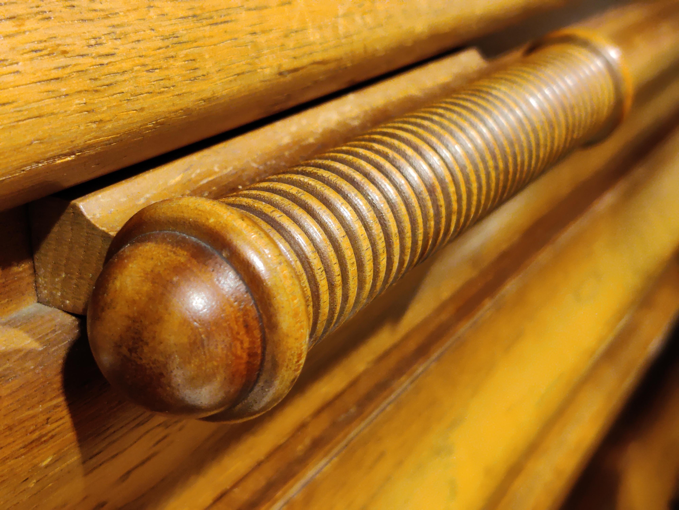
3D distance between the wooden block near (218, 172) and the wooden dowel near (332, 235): 2.9cm
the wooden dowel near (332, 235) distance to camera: 11.5cm
